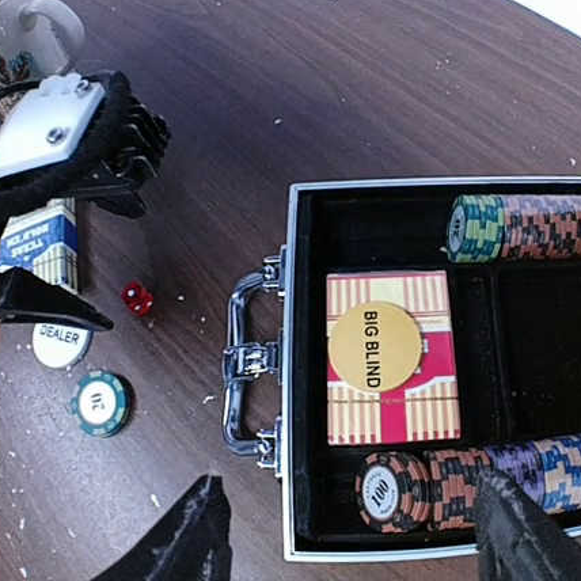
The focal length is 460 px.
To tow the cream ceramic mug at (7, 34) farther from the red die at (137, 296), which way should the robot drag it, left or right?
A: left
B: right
A
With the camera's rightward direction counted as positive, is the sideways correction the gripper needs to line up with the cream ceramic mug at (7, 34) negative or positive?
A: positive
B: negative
B
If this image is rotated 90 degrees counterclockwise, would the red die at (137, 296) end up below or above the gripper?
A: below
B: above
A
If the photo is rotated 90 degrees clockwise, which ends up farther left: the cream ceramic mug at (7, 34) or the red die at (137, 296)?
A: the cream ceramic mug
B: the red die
B
